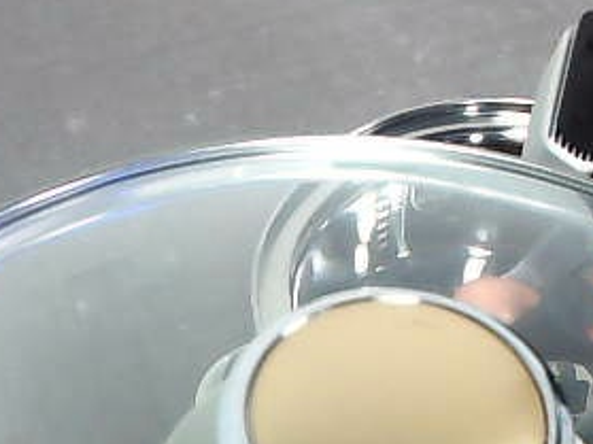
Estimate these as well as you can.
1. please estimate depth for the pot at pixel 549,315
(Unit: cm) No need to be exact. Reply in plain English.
The estimated depth of the pot at pixel 549,315 from the camera is 21 cm.
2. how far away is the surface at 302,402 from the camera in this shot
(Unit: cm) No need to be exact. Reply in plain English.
The surface at 302,402 sits 11 cm from the camera.
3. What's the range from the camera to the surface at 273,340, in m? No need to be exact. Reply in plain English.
The surface at 273,340 has a depth from the camera of 0.12 m.
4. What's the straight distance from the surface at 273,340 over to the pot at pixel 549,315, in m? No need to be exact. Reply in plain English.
The distance from the surface at 273,340 to the pot at pixel 549,315 is 0.11 m.
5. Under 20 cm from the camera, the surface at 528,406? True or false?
true
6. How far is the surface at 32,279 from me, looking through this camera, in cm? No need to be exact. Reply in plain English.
Measured from the camera, the surface at 32,279 is 21 cm away.
